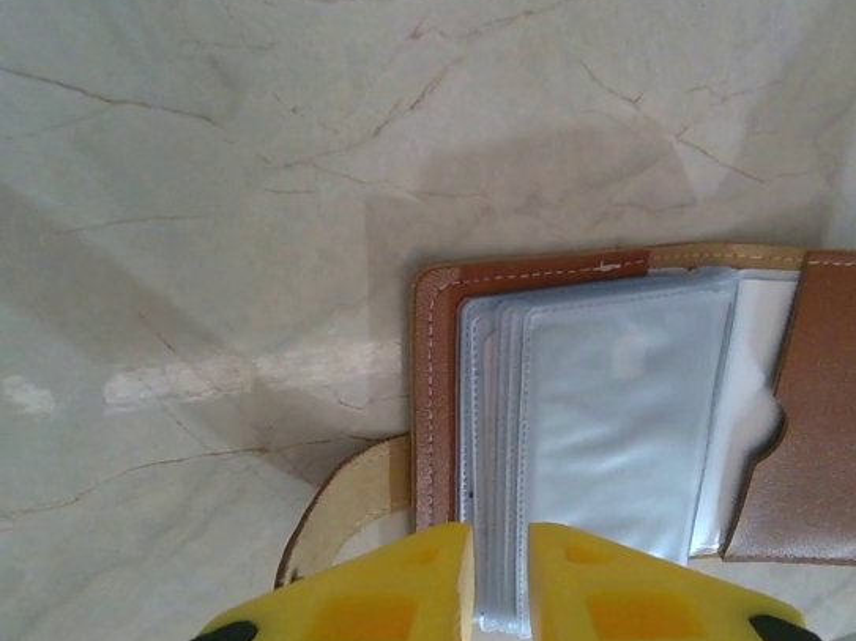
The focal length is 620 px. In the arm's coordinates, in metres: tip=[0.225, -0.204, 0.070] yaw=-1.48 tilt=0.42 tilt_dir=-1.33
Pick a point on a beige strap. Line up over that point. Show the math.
Beige strap: at (366, 490)
Spot straight below the gripper: (404, 399)
Offset right in the image ≈ -0.009 m
Offset up in the image ≈ -0.023 m
Image right, in the arm's axes = (cos(yaw), sin(yaw)) = (cos(-1.48), sin(-1.48)) = (0.091, -0.996)
Image up, in the arm's axes = (-sin(yaw), cos(yaw)) = (0.996, 0.091)
Move = offset right × image right + offset up × image up = -0.009 × (0.091, -0.996) + (-0.023) × (0.996, 0.091) = (-0.024, 0.007) m
Goal = tip + move = (0.225, -0.204) + (-0.024, 0.007) = (0.201, -0.197) m
Distance to move = √((-0.024)² + 0.007²) = 0.025 m
Lined up before the move (within 0.02 m)? 0.025 ≥ 0.02, so no
